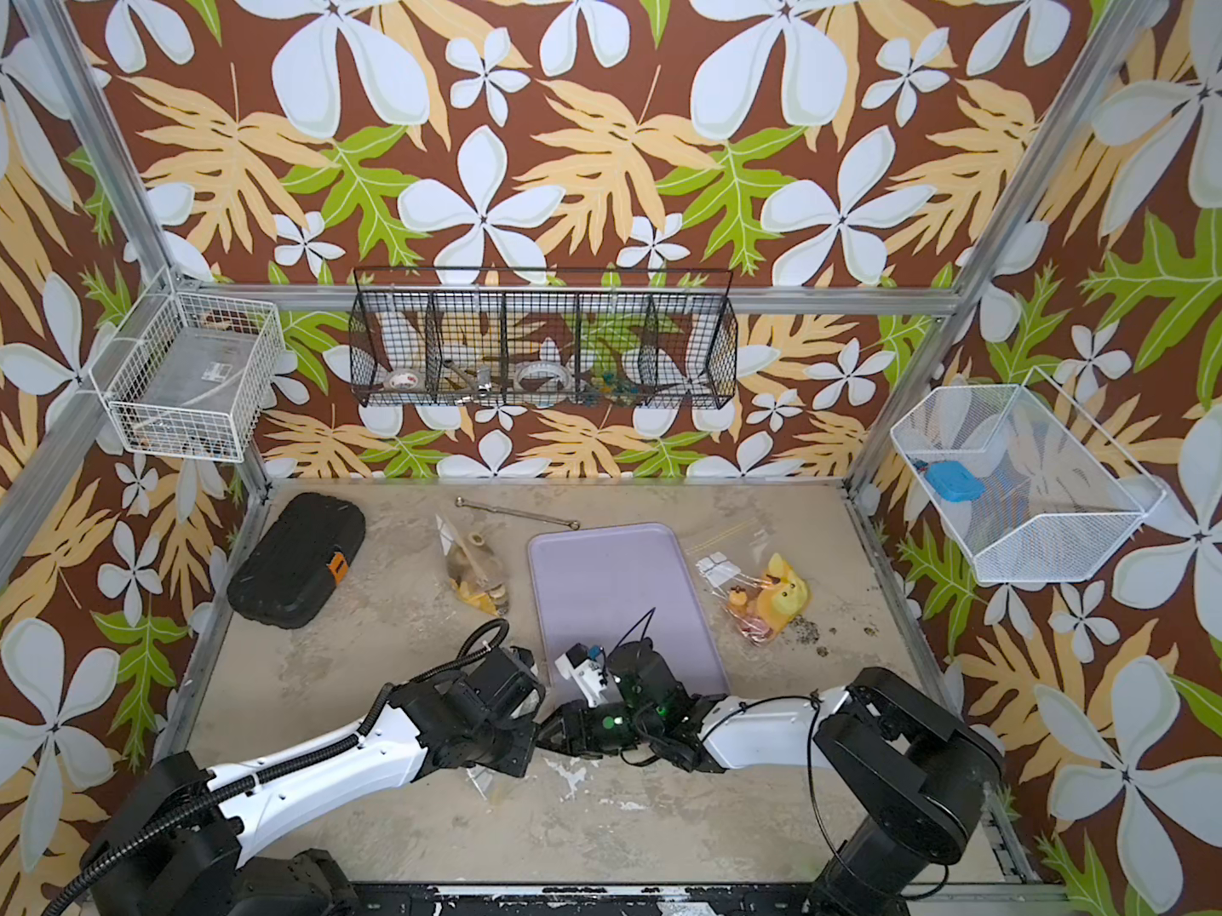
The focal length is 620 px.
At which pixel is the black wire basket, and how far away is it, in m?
(507, 338), 0.990 m
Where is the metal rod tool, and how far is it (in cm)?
(461, 501), 120.0 cm
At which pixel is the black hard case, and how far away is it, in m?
(306, 551), 1.048 m
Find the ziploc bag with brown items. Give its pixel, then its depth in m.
(474, 569), 0.919 m
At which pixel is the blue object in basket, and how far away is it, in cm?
(951, 480), 86.7 cm
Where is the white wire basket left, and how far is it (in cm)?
(191, 374), 87.1 cm
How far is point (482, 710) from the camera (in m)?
0.637
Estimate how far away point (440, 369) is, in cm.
100.5
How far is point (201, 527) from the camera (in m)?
1.065
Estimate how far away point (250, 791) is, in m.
0.456
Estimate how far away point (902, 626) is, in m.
1.058
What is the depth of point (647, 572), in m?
1.093
